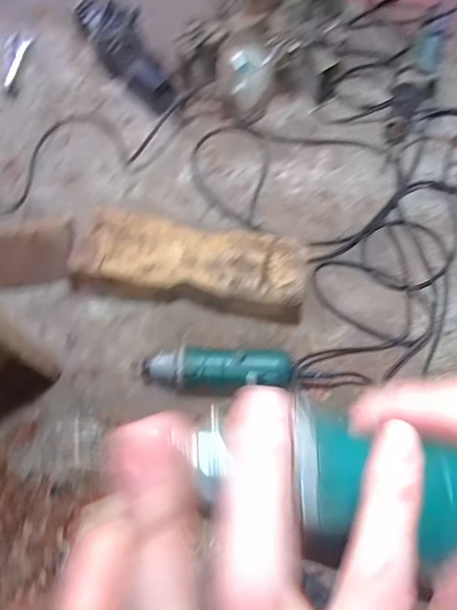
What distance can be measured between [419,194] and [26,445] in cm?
72.1

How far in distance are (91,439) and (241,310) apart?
272 millimetres

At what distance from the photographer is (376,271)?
70.5 centimetres

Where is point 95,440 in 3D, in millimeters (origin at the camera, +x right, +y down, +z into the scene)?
(-171, 175, 583)

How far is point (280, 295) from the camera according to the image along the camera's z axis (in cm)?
61.4

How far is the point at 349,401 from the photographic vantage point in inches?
24.19

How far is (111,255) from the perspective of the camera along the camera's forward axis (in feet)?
2.067

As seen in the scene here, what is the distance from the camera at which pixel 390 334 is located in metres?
0.652

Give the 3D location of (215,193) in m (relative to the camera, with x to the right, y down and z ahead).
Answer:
(-0.021, -0.187, 0.761)

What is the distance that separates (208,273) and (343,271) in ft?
0.737

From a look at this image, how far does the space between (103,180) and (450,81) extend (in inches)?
26.88

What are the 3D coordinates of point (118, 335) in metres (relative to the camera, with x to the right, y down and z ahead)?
(-0.159, 0.044, 0.658)

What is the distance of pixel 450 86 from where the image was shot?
86.5 cm

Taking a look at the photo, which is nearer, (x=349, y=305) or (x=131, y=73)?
(x=349, y=305)

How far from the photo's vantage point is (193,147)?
82.3 cm

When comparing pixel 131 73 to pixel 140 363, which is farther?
pixel 131 73

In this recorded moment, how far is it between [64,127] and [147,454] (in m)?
0.871

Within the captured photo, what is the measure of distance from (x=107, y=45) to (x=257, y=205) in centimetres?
41.8

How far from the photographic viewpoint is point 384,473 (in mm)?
141

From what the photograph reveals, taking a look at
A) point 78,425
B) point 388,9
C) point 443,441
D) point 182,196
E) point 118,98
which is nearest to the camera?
point 443,441

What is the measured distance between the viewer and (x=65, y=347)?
2.100 feet

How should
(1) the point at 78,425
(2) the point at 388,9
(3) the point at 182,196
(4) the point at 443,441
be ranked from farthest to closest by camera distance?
1. (2) the point at 388,9
2. (3) the point at 182,196
3. (1) the point at 78,425
4. (4) the point at 443,441

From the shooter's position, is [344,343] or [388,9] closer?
[344,343]
